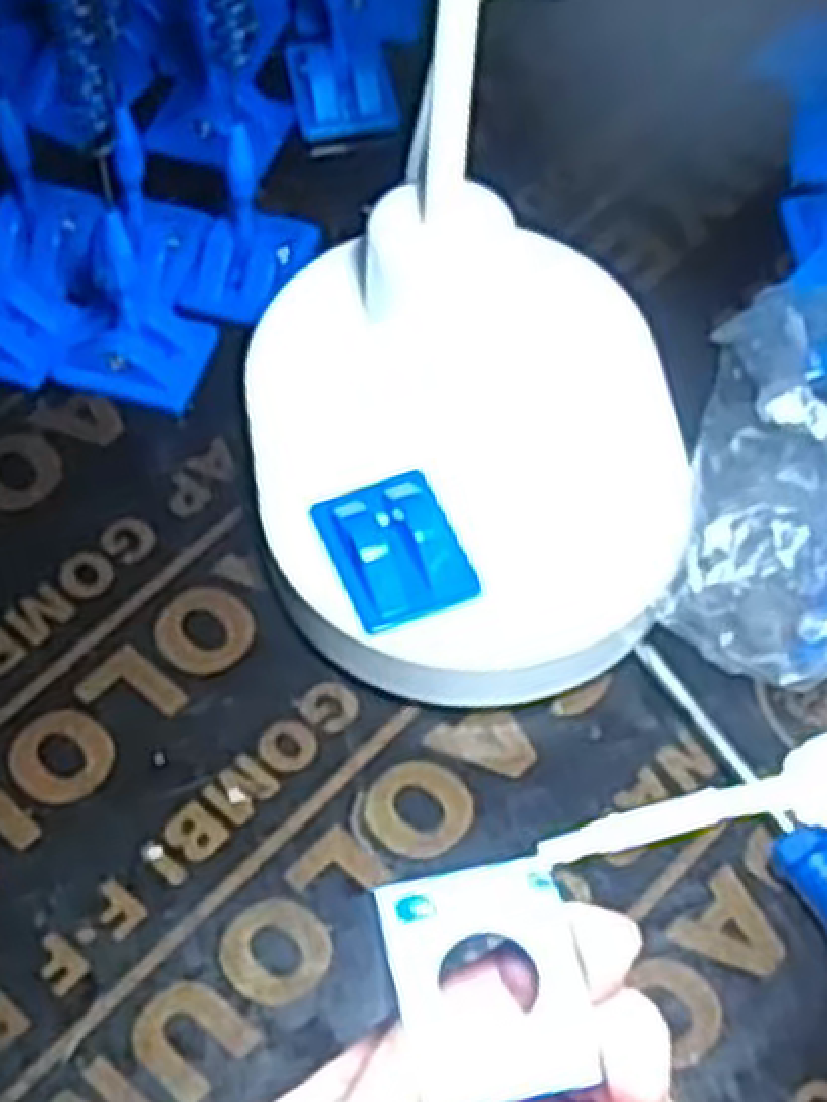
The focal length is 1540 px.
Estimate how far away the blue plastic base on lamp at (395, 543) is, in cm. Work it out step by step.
Edges: (365, 485), (429, 619)
Physical size: about 4.0 cm
Size in the image = sqrt((429 - 365)^2 + (619 - 485)^2) = 148 px
Depth = focal length * physical size / size in the image = 1540 * 4.0 / 148 = 41.6 cm
